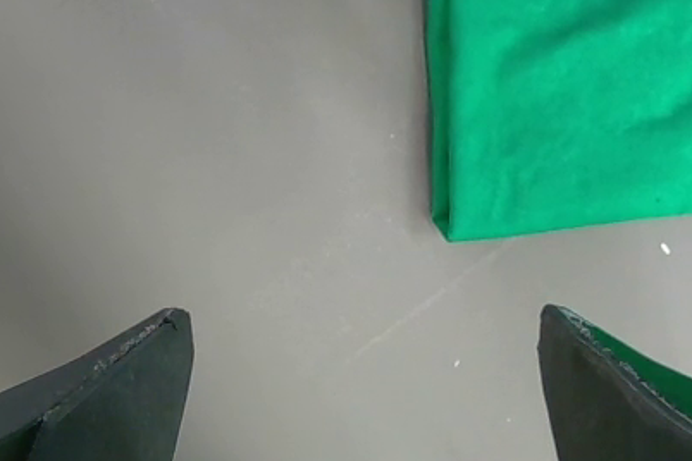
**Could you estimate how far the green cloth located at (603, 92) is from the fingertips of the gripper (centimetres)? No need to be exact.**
25

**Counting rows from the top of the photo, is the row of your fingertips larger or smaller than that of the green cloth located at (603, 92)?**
larger

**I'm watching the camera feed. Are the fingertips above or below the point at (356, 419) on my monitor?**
above

